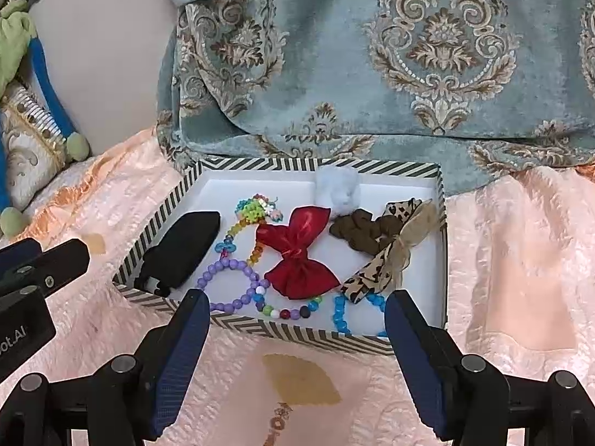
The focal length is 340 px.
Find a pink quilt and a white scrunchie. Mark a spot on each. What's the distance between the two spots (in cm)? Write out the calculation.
Pink quilt: pixel (536, 315), depth ≈ 23.7 cm
White scrunchie: pixel (339, 186), depth ≈ 36.0 cm
Gap across the image ≈ 20.9 cm
Depth gap = 36.0 - 23.7 = 12.3 cm
Distance = sqrt(gap across the image^2 + depth gap^2) = sqrt(20.9^2 + 12.3^2) = 24.3 cm
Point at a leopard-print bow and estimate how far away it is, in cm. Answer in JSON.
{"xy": [391, 255], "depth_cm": 29.2}
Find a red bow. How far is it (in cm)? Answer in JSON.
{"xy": [298, 255], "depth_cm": 31.9}
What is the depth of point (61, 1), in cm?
54.9
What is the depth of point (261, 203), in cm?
40.6
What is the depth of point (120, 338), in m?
0.300
